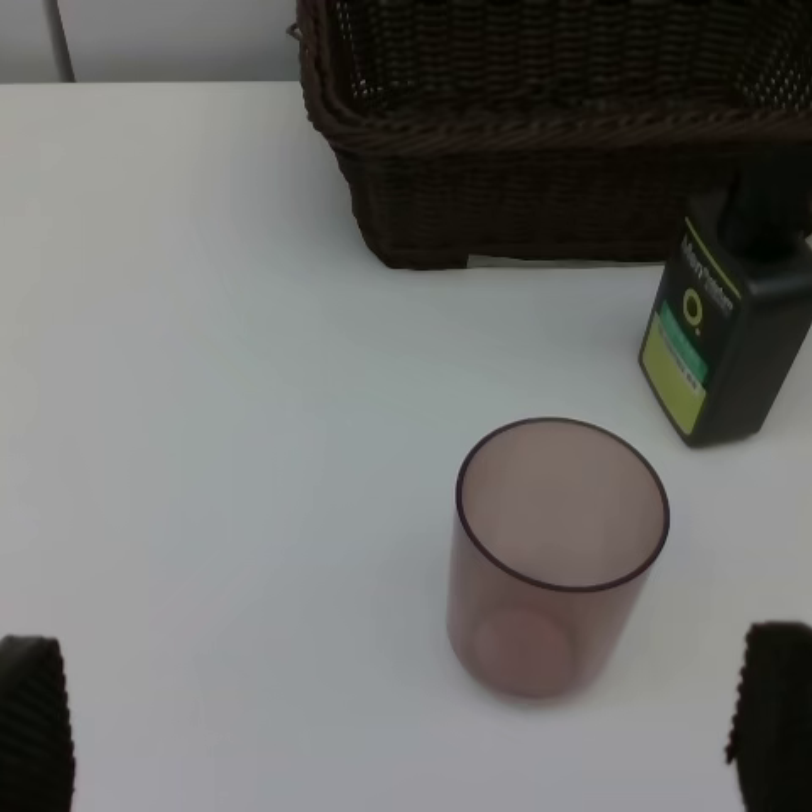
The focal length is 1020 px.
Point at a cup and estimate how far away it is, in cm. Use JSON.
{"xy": [562, 508], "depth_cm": 37.9}
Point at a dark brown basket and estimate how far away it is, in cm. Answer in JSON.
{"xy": [494, 127], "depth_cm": 45.1}
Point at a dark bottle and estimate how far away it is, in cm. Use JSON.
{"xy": [743, 288], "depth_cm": 39.1}
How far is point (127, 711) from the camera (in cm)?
37.3
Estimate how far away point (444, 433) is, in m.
0.465
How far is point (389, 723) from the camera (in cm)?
37.3
